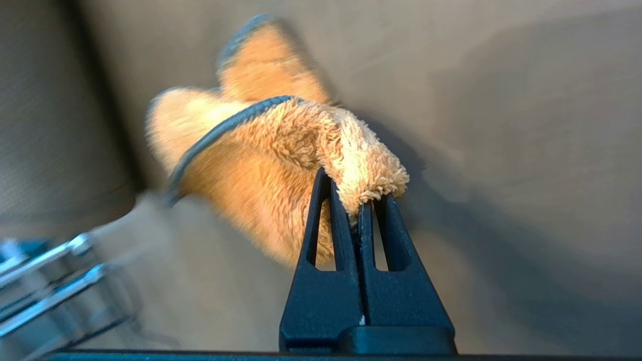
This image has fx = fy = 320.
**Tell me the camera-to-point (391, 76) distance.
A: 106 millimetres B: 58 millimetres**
A: 106 millimetres

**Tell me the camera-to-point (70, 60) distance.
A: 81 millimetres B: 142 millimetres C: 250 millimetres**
C: 250 millimetres

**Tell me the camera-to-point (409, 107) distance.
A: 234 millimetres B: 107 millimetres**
B: 107 millimetres

